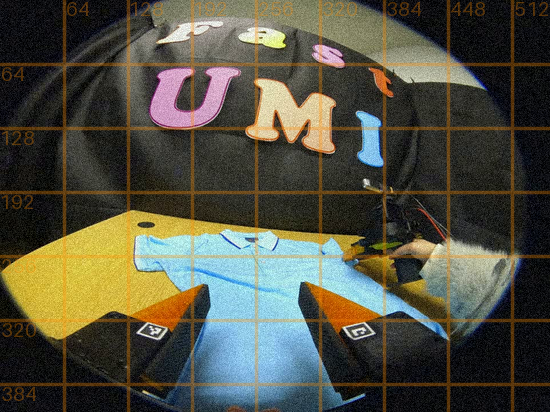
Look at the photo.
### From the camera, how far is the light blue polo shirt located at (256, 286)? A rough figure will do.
268 mm.

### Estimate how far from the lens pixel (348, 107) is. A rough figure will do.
617 mm.

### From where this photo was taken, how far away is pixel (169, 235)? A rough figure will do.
408 mm.

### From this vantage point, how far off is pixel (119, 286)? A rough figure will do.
174 mm.

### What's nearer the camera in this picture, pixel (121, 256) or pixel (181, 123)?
Pixel (121, 256).

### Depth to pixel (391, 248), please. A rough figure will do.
289 mm.

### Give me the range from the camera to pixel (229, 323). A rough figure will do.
179 mm.

